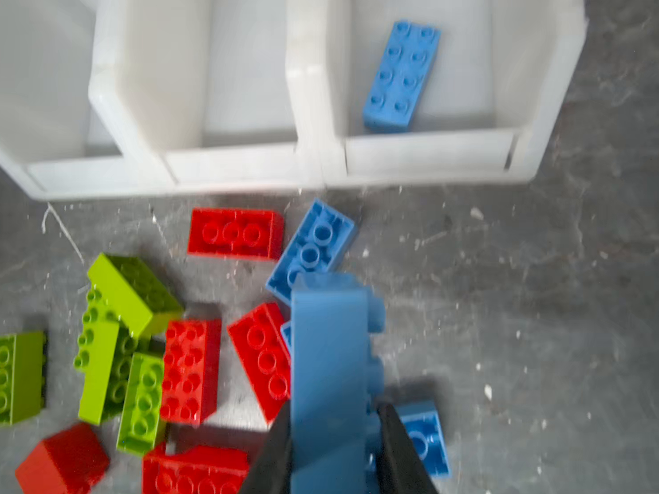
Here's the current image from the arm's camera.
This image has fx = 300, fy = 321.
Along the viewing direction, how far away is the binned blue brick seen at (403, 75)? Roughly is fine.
0.19 m

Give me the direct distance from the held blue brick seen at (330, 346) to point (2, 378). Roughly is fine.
0.33 m

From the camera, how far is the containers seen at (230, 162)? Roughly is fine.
0.19 m

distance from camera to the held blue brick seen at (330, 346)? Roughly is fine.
0.07 m

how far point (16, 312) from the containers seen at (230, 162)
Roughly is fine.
0.26 m

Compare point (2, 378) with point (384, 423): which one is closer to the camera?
Point (384, 423)

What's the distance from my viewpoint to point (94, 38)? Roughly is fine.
0.18 m

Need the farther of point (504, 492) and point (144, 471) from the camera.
Point (144, 471)

